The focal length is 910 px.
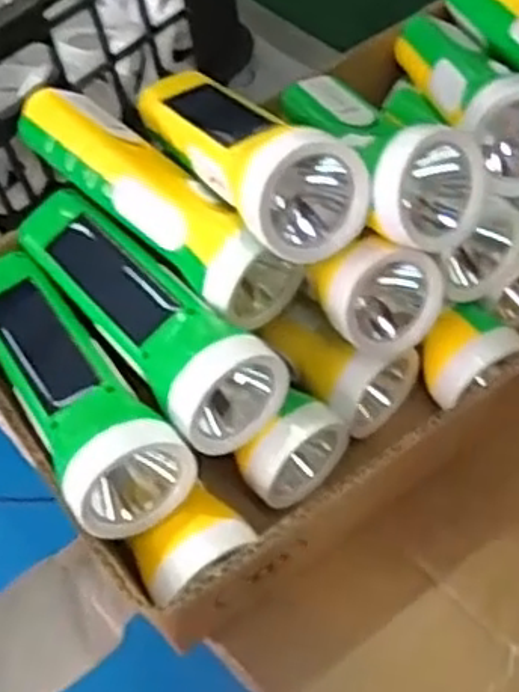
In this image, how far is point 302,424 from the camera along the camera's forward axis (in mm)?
422

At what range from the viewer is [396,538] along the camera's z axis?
0.440 meters

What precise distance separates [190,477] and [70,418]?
0.188 ft

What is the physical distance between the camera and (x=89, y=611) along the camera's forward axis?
452mm

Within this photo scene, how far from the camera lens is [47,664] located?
0.446m

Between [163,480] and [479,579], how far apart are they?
163mm

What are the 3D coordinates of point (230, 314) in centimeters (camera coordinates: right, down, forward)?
(-1.3, -1.4, 42.3)

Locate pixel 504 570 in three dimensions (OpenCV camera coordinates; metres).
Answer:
(0.120, 0.110, 0.434)

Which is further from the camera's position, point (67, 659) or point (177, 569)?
point (67, 659)

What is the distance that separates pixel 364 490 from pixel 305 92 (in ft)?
0.744

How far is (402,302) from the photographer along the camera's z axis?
1.408ft

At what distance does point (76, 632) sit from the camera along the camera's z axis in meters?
0.449

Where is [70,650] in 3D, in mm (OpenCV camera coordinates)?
(-91, 148, 447)

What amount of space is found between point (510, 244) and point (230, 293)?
14.1cm

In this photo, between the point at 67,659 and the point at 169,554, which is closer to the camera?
the point at 169,554

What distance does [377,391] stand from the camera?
468 millimetres

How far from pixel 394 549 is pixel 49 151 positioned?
26.2cm

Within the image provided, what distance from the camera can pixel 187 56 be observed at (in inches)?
24.42

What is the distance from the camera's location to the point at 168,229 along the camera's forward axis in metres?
0.432

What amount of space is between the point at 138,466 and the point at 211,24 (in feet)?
1.103
